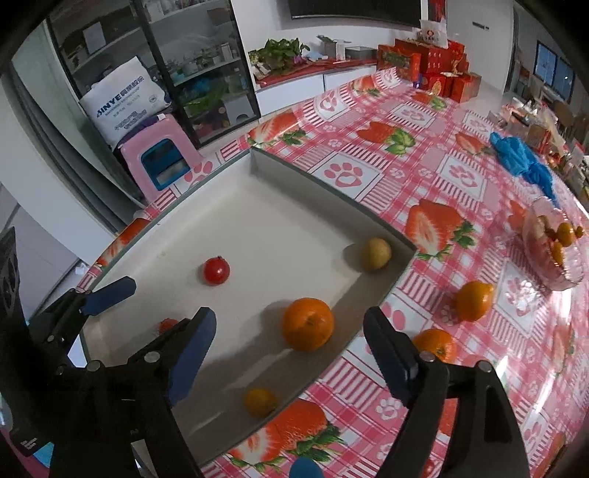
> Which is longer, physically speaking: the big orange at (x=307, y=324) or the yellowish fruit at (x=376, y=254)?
The big orange.
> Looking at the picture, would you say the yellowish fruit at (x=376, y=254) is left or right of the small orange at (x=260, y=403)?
Right.
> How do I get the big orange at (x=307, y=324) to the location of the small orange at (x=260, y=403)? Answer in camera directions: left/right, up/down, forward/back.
3.2 cm left / 5.4 cm down / 1.5 cm back.
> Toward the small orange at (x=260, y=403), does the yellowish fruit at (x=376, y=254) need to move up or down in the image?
Down.
